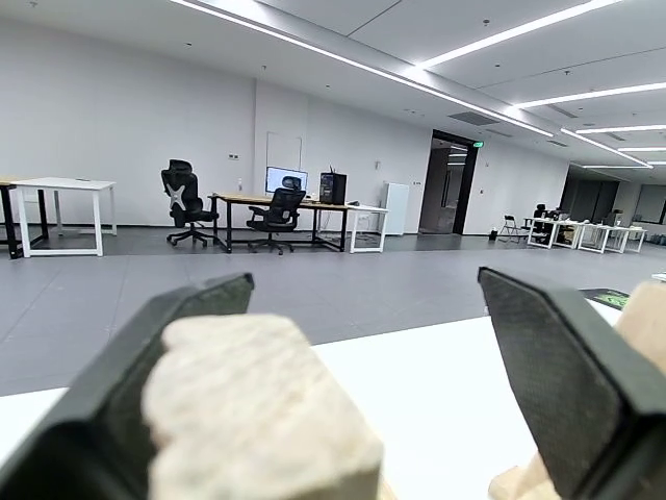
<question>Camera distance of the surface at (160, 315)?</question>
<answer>0.063 meters</answer>
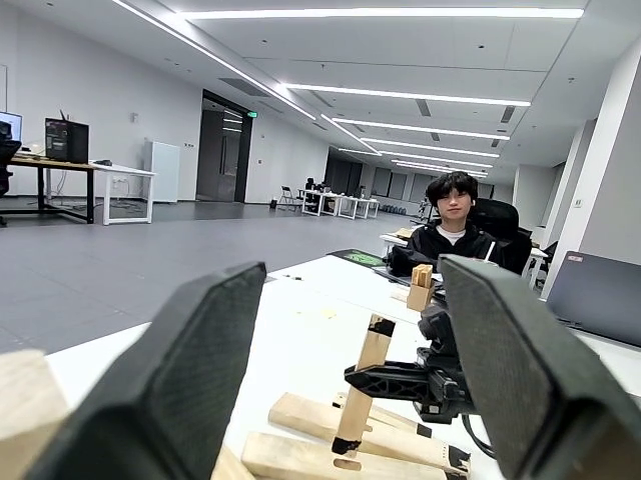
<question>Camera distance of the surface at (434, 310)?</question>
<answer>0.299 meters</answer>
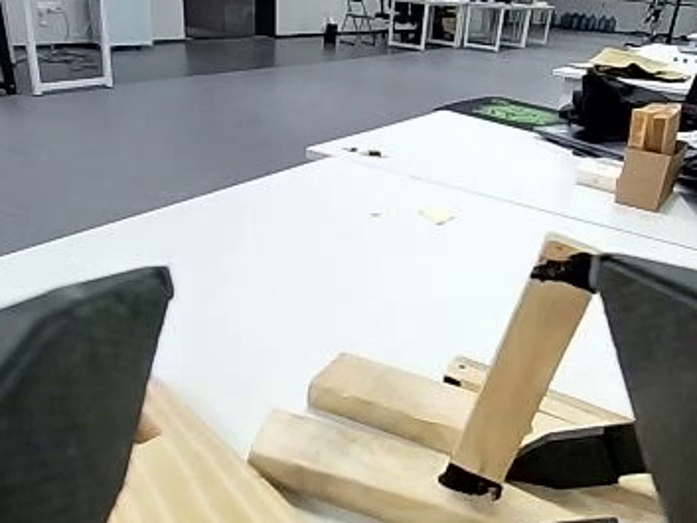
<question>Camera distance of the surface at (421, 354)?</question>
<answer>0.419 meters</answer>
